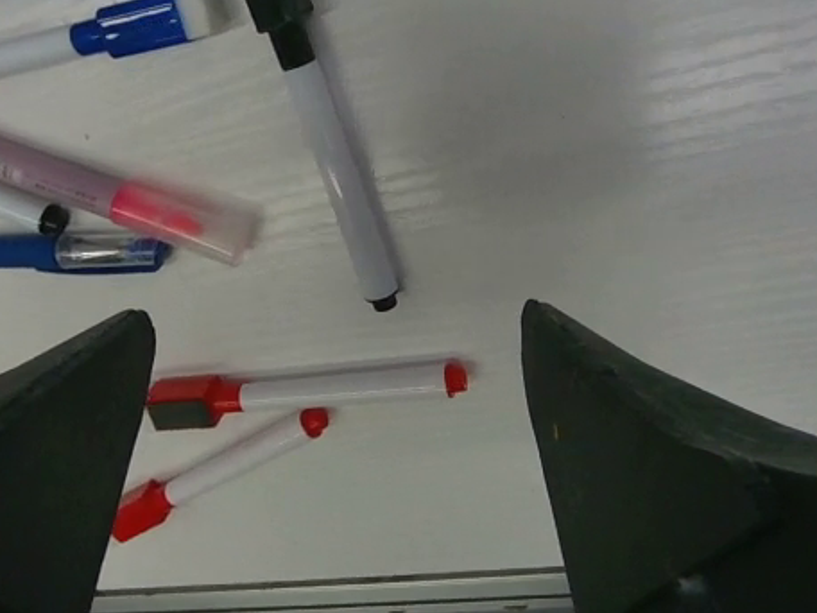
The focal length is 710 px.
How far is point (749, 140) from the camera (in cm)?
16.5
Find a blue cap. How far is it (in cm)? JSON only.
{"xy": [135, 27], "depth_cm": 17.4}
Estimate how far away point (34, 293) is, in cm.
23.2
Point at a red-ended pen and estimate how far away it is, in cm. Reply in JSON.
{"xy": [147, 504], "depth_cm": 25.3}
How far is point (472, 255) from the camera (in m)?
0.193
